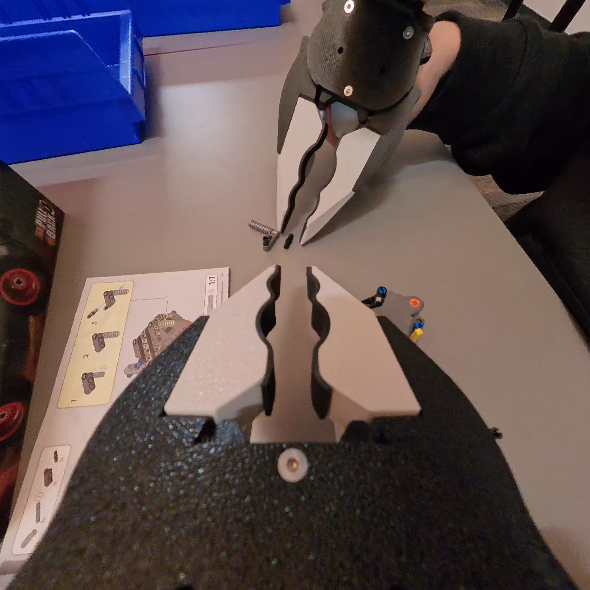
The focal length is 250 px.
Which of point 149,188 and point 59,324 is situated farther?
point 149,188

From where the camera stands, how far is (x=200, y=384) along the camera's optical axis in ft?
0.230

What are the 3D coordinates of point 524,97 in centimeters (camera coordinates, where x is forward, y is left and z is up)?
(21.8, -20.2, 17.4)

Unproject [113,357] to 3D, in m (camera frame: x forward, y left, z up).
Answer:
(0.195, 0.143, -0.049)

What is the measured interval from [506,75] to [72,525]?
34.8 cm

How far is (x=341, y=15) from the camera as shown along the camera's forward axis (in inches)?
6.17

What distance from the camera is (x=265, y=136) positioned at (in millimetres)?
306

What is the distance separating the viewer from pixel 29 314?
19.5cm

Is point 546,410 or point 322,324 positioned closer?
point 322,324

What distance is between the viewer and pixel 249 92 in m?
0.345

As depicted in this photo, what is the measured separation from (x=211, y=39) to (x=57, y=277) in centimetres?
45.4

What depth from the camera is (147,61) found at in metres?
0.377

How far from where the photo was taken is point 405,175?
27.7 centimetres

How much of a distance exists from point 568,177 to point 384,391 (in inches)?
12.06

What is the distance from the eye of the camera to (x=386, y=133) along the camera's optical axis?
0.176 metres

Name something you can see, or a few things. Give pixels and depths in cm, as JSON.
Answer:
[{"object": "black sleeve", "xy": [498, 96], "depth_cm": 21.1}]

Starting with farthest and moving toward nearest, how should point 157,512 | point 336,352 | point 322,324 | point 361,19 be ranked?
point 361,19 > point 322,324 > point 336,352 > point 157,512
